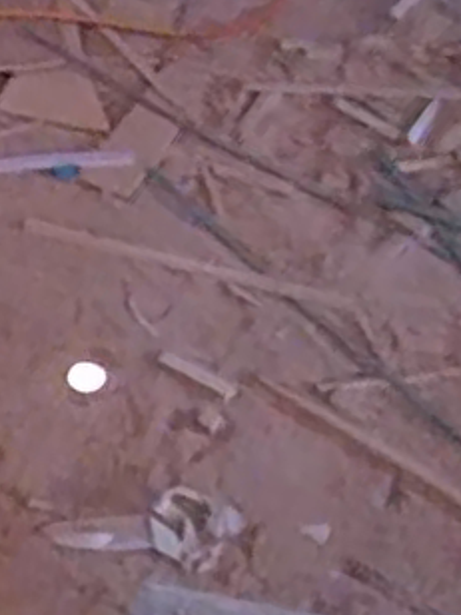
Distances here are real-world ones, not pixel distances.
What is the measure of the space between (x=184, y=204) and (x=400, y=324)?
398 mm

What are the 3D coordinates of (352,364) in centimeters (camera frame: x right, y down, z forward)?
(17.0, 7.8, 161.6)

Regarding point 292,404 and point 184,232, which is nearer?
point 292,404

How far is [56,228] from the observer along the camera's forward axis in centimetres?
176.3

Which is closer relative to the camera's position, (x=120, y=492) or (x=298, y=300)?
(x=120, y=492)

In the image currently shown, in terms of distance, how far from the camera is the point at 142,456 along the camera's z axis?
1536mm

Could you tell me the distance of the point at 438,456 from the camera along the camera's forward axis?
59.96 inches

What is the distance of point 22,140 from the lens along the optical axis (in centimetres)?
188.9

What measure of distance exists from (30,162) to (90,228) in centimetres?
19.1

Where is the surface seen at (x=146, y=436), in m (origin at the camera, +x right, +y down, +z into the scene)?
(-0.113, 0.171, 1.555)

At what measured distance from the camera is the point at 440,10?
79.23 inches

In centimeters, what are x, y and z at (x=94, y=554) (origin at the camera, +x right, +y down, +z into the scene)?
(-16.7, 29.9, 143.6)

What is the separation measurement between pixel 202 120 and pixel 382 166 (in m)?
0.325

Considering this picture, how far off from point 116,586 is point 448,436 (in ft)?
1.561

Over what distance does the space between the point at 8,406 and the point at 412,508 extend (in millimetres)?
556

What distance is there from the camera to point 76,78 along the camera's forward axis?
1969 millimetres

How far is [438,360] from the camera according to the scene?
1.627 m

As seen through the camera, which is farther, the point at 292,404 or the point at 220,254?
the point at 220,254

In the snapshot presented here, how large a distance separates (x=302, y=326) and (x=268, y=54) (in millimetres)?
603

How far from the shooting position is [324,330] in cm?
164.8

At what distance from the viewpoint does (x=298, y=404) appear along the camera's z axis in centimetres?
157.2
